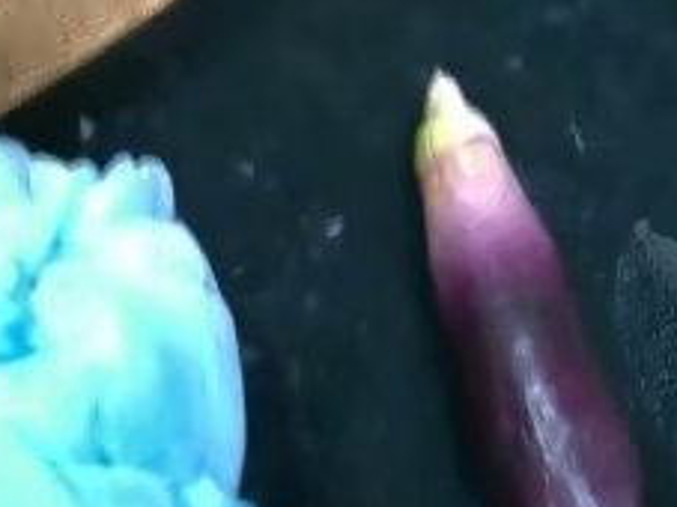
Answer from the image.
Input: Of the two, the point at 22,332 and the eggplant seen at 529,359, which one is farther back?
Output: eggplant seen at 529,359
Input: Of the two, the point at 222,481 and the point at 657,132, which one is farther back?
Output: point at 657,132
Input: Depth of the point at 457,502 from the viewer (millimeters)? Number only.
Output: 301
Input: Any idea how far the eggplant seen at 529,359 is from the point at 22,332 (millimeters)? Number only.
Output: 155
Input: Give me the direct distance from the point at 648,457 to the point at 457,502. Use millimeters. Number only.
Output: 66
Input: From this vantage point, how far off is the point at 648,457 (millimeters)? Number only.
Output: 322
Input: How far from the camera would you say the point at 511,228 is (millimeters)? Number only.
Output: 310
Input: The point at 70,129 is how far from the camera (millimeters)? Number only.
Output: 324
